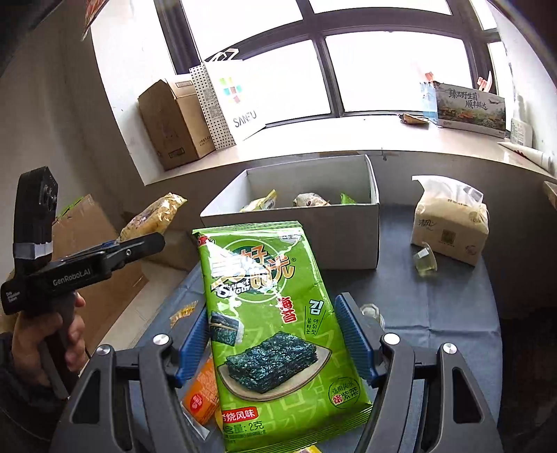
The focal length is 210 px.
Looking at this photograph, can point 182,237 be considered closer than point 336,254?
No

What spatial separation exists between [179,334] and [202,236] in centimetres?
6.2

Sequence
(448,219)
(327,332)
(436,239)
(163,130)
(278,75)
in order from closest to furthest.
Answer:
(327,332)
(448,219)
(436,239)
(163,130)
(278,75)

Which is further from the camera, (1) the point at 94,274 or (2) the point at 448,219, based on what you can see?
(2) the point at 448,219

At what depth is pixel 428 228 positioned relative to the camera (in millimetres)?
281

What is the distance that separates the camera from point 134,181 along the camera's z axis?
0.83 meters

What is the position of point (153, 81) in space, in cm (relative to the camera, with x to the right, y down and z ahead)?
(-59.6, -79.0, 70.7)

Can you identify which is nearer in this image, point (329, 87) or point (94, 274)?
point (94, 274)

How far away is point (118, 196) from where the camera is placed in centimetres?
100.1

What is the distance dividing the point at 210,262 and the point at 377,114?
964 millimetres

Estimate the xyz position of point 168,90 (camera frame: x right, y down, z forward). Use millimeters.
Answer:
(-407, -578, 599)

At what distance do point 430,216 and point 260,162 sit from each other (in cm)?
41.1

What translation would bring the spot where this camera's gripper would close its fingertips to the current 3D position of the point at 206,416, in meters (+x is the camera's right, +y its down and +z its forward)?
(-0.080, 0.169, 0.050)

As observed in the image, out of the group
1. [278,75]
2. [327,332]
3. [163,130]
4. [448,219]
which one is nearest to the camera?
[327,332]

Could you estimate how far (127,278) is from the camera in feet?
2.55

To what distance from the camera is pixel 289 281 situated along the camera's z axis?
11.6 cm

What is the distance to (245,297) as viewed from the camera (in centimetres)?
10.6

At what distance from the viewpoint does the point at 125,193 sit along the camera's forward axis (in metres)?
0.94

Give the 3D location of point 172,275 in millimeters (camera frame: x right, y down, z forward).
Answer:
(-460, 156, 889)

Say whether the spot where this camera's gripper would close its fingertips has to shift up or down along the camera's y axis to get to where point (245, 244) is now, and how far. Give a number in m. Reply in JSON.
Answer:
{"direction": "up", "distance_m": 0.035}

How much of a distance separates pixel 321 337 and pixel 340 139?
0.52m

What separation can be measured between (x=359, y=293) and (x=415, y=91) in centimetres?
92.4

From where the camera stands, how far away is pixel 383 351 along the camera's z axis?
6.8 centimetres

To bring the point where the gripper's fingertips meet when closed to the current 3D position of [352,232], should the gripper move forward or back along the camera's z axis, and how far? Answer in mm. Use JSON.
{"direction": "forward", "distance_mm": 155}

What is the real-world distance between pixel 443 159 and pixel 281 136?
0.54 metres

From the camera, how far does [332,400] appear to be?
75mm

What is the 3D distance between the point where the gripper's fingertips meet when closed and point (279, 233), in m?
0.04
